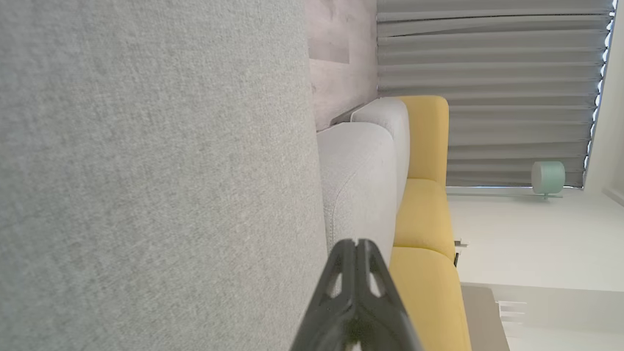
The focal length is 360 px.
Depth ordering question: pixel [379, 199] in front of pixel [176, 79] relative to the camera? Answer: no
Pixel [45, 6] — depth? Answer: ~114 millimeters
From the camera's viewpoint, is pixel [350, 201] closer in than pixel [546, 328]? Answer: yes
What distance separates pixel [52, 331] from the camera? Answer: ~108 millimeters
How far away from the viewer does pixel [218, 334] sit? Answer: ~181 millimeters
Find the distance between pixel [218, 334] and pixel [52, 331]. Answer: ~86 millimeters
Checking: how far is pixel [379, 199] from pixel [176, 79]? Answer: ~839 millimeters
